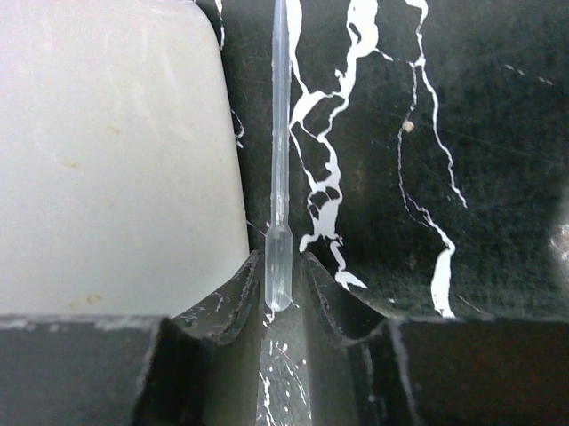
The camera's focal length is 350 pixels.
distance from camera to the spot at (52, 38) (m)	0.095
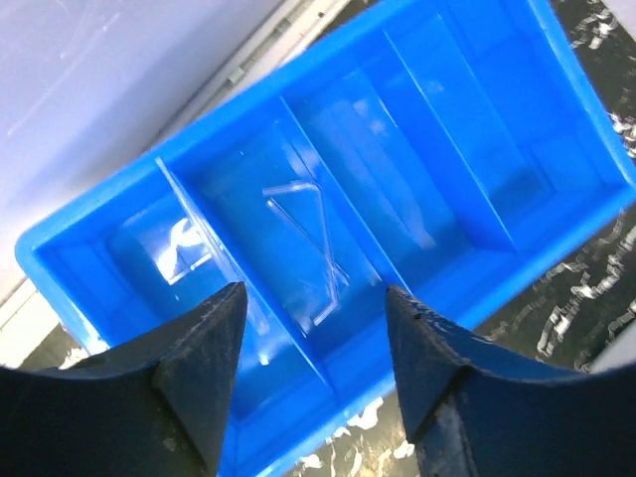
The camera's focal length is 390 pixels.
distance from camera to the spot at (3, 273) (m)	0.263
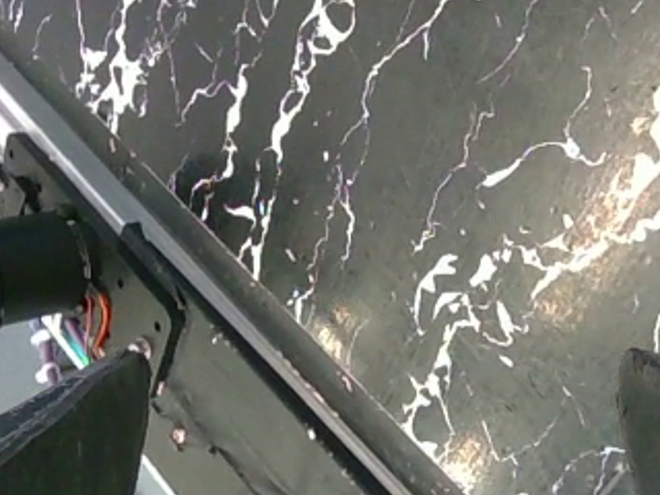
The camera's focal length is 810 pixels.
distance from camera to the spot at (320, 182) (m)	0.365
